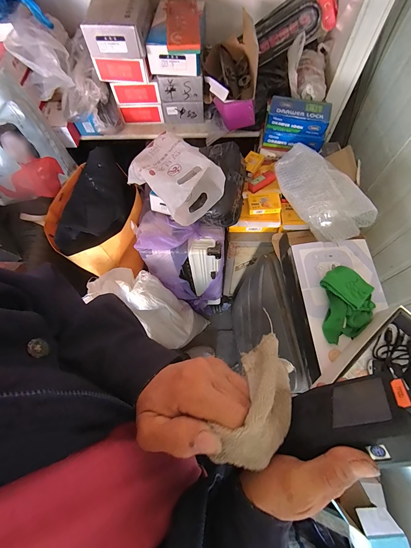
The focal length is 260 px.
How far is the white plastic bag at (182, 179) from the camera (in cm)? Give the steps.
Opposite edges: (143, 150), (213, 206)
Physical size ≈ 24.2 cm
Size in the image = √((213 − 143)² + (206 − 150)²) = 90 px
Depth = focal length × physical size ÷ size in the image = 260 × 24.2 ÷ 90 = 69.9 cm
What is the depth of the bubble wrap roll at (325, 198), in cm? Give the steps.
Opposite edges: (285, 153), (359, 235)
Physical size ≈ 29.5 cm
Size in the image = √((359 − 285)² + (235 − 153)²) = 110 px
Depth = focal length × physical size ÷ size in the image = 260 × 29.5 ÷ 110 = 69.7 cm
